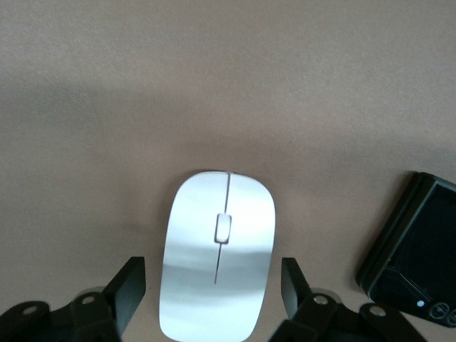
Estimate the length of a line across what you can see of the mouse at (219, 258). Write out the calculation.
Real span ≈ 5.3 cm
Opposite edges: (164, 251), (269, 265)
Span in the image = √((269 - 164)² + (265 - 251)²) = 106 px
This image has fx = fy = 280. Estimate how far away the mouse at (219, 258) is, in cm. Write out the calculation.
Depth = focal length × real span / span in the image = 280 × 5.3 / 106 = 14.0 cm
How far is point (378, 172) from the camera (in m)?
0.159
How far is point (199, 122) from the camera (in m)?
0.147
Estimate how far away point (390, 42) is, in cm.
14.2
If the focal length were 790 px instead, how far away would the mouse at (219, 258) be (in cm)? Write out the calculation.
Depth = focal length × real span / span in the image = 790 × 5.3 / 106 = 39.5 cm
